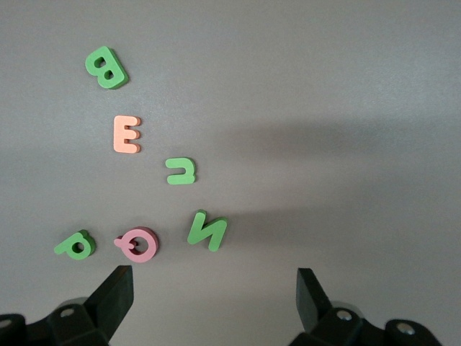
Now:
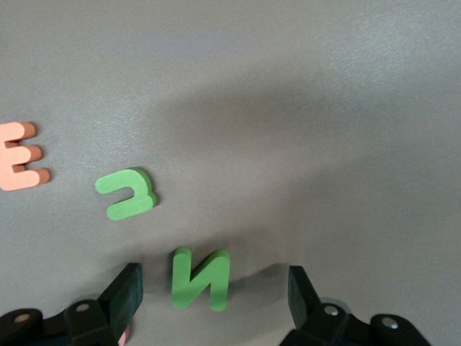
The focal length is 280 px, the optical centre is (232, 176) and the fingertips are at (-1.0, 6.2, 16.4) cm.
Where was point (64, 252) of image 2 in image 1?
[133, 194]
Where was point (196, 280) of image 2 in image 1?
[204, 230]
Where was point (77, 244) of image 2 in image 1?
[142, 191]
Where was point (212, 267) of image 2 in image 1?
[216, 225]
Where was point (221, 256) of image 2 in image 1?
[223, 220]
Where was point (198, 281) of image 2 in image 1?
[206, 231]
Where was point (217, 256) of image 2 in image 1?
[221, 220]
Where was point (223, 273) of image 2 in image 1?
[221, 230]
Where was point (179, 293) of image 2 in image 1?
[193, 234]
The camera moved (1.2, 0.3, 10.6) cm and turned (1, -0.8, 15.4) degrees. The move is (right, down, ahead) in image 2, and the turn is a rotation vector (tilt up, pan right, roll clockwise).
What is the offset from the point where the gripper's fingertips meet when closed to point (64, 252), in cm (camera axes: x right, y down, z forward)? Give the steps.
Same point in image 1: (133, 194)
Lens distortion: small
With the camera's turn undone = (133, 194) rotated by (-1, 0.8, -15.4) degrees = (146, 224)
Shift in x = 146 - 64 = 82 px
Pixels from centre = 146 - 232 = -86 px
Depth = (focal length * move right - pixels from centre * move ahead) / shift = (280 * 1.2 - (-86) * 10.6) / 82 = (336 - (-911.6)) / 82 = 1247.6 / 82 = 15.2 cm
Right of the camera = (x - centre x) * depth / focal length = (64 - 232) * 15.2 / 280 = -9.1 cm
Down from the camera = (y - centre y) * depth / focal length = (252 - 176) * 15.2 / 280 = 4.1 cm
From the fingertips = (right, down, depth) - fingertips = (-9.1, 4.1, 15.2) - (-1.0, 6.2, 16.4) = (-8.1, -2.1, -1.2) cm
Between the fingers? no
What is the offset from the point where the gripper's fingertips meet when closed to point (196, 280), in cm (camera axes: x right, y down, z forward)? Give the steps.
Same point in image 1: (204, 230)
Lens distortion: small
With the camera's turn undone = (204, 230) rotated by (-1, 0.8, -15.4) degrees = (224, 240)
Shift in y = 240 - 280 = -40 px
Pixels from centre = 240 - 176 = 64 px
Depth = (focal length * move down - pixels from centre * move ahead) / shift = (280 * 0.3 - 64 * 10.6) / (-40) = (84 - 678.4) / (-40) = -594.4 / (-40) = 14.9 cm
Right of the camera = (x - centre x) * depth / focal length = (196 - 232) * 14.9 / 280 = -1.9 cm
Down from the camera = (y - centre y) * depth / focal length = (280 - 176) * 14.9 / 280 = 5.5 cm
From the fingertips = (right, down, depth) - fingertips = (-1.9, 5.5, 14.9) - (-1.0, 6.2, 16.4) = (-0.9, -0.7, -1.5) cm
Between the fingers? yes
